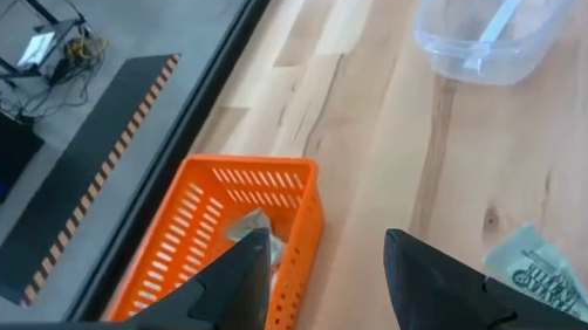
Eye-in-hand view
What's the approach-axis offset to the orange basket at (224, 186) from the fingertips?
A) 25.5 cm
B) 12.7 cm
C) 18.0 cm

C

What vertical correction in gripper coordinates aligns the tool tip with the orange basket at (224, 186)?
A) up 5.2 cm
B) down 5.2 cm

B

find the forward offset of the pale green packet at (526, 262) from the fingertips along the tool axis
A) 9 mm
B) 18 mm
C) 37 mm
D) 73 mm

D

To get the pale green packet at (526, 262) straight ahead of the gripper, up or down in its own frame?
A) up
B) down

B

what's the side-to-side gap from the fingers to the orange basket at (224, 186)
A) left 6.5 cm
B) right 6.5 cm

A

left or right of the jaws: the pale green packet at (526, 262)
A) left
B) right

B

